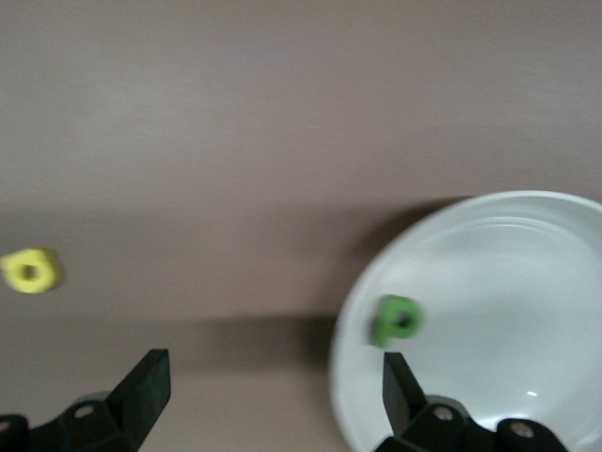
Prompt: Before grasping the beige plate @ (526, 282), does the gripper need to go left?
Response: no

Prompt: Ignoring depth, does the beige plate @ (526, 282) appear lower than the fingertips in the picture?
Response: no

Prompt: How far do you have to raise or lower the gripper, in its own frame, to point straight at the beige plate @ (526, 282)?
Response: 21 millimetres up

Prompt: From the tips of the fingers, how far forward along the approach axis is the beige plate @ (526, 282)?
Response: 51 millimetres

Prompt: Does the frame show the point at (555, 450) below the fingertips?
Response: yes

